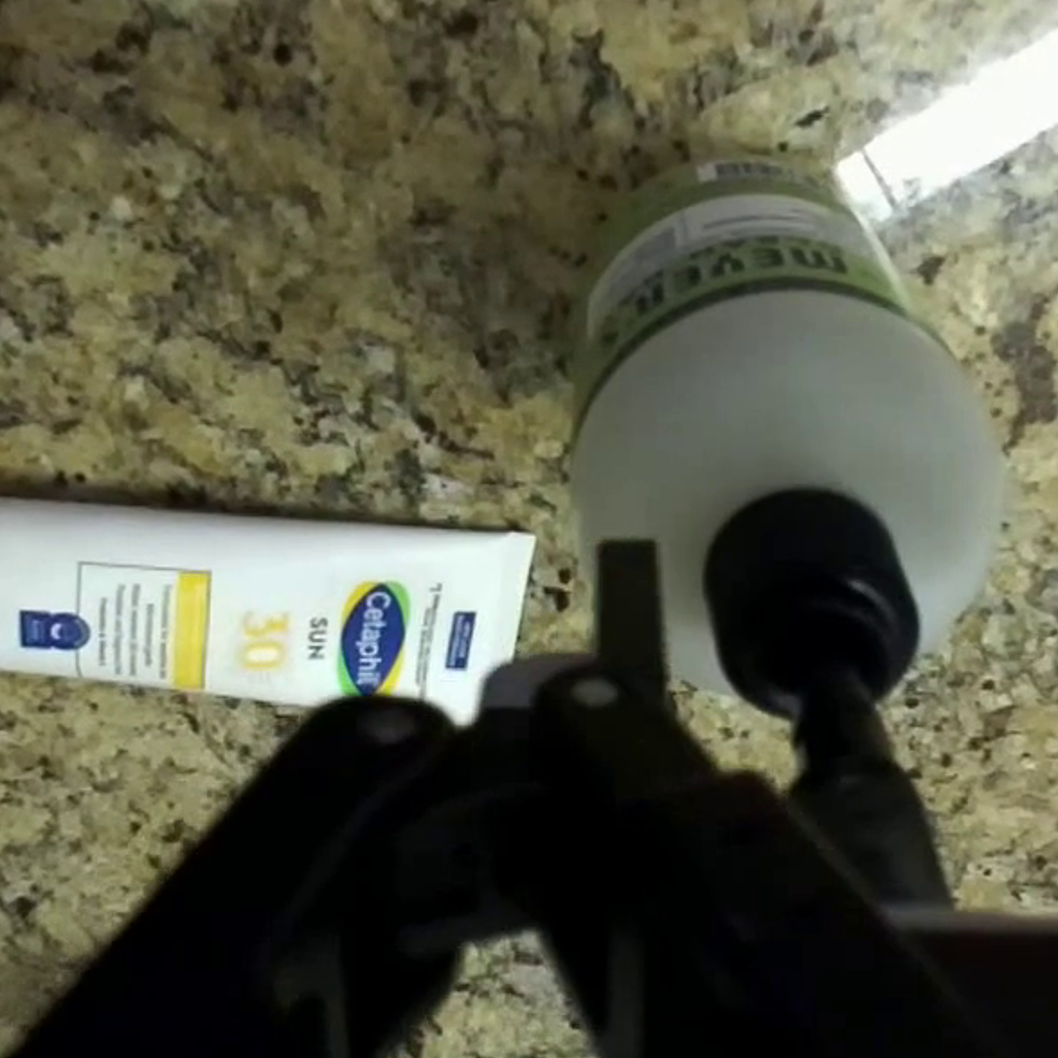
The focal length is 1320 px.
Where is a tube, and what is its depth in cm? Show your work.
Location: (288, 612)
Edges: (163, 686), (175, 514)
Size in the image = √((175 - 163)² + (686 - 514)²) = 172 px
Actual size ≈ 4.4 cm
Depth = focal length × actual size / size in the image = 1320 × 4.4 / 172 = 33.8 cm
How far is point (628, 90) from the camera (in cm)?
28.5
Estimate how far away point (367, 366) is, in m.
0.313
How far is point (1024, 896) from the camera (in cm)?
39.1
